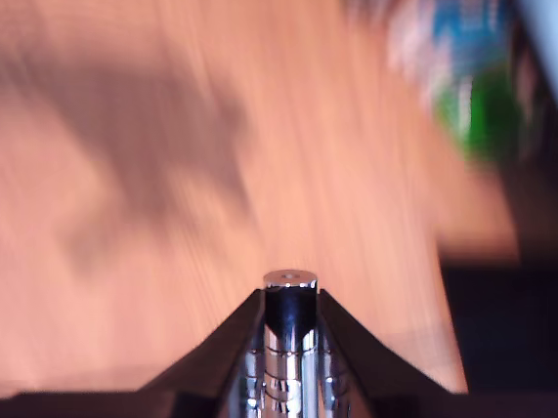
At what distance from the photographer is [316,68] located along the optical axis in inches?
17.91

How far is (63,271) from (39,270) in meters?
0.015

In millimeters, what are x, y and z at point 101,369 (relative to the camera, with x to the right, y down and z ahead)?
(-114, 103, 288)

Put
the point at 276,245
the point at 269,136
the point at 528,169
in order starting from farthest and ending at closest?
the point at 528,169 > the point at 269,136 > the point at 276,245

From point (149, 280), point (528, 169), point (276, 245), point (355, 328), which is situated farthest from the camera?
point (528, 169)

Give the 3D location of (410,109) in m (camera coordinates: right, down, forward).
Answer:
(0.137, -0.103, 0.460)

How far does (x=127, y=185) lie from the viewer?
351mm

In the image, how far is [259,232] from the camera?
358 millimetres

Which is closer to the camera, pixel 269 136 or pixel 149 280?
pixel 149 280

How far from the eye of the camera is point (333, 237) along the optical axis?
14.62 inches

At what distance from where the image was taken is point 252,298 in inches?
4.80

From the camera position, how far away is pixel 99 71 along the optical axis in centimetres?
39.2

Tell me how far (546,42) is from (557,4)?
0.087 feet

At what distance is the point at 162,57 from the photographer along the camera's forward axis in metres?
0.415

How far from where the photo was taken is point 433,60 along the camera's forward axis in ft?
1.461

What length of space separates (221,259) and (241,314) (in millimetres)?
232

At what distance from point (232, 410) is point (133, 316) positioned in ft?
0.798

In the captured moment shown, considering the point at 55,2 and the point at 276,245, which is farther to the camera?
the point at 55,2

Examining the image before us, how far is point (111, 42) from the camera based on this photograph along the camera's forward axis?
40.9 cm

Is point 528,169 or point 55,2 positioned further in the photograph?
point 528,169

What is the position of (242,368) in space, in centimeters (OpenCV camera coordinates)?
(-0.8, 3.3, 9.3)

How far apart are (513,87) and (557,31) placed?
0.508ft

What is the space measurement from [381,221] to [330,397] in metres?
0.297
